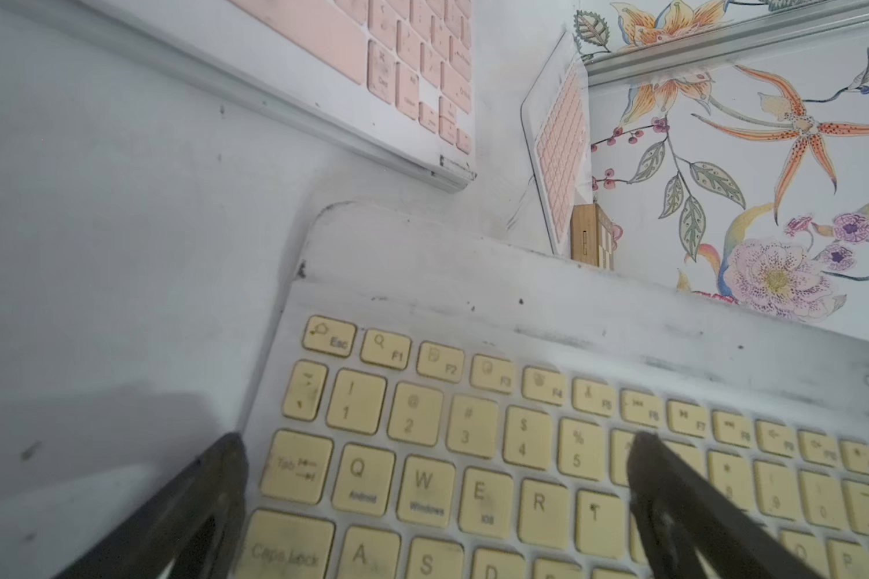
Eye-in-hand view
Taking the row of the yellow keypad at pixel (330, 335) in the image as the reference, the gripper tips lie below it.
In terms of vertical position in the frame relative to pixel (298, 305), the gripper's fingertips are further down.
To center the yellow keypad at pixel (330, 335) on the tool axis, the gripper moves 30 millimetres left and 17 millimetres up.
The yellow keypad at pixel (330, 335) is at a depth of 107 millimetres.
